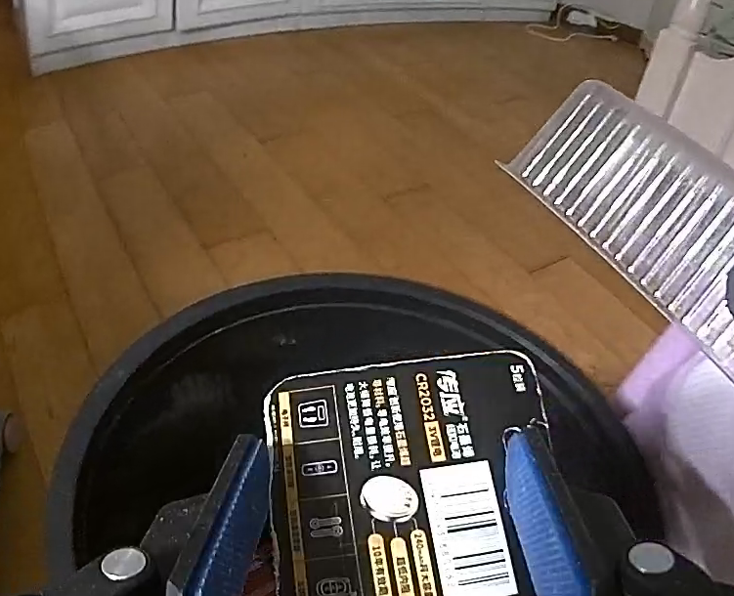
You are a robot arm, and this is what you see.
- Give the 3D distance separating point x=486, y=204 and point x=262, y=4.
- Around 1.05 m
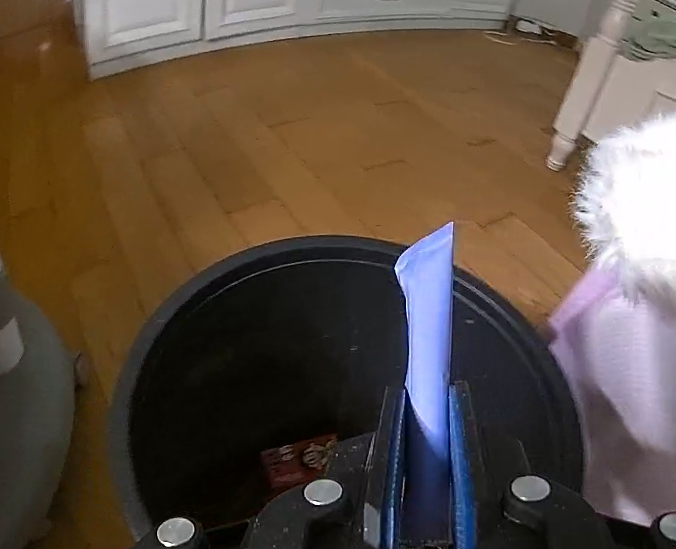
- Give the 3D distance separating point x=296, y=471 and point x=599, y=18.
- Around 2.85 m
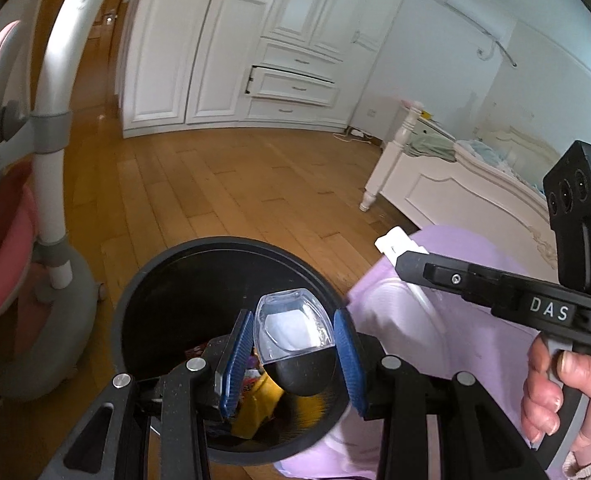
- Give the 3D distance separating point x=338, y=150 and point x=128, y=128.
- Around 1.66 m
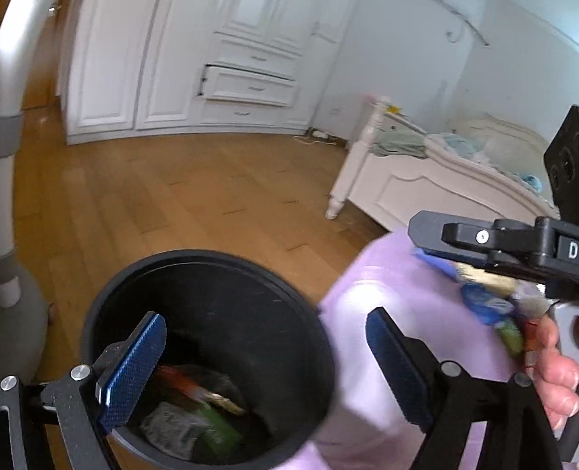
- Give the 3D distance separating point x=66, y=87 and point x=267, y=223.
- Around 1.48 m
